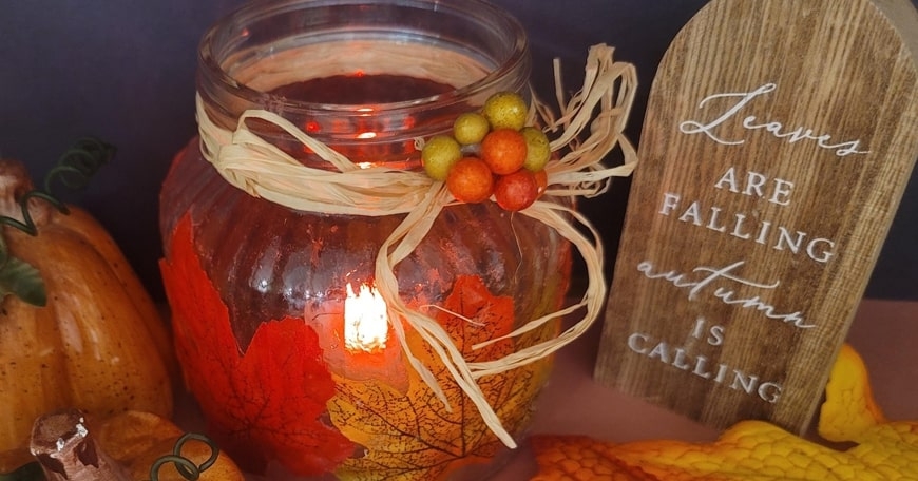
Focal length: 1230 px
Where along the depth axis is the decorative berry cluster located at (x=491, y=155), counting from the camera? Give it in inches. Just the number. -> 13.4
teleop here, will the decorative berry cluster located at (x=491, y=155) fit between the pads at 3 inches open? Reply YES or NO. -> YES
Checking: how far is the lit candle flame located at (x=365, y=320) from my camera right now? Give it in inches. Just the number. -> 14.8
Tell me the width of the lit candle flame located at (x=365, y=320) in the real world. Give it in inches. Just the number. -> 0.5
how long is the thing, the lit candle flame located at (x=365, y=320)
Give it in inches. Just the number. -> 0.8
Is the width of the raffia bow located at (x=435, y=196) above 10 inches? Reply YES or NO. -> NO
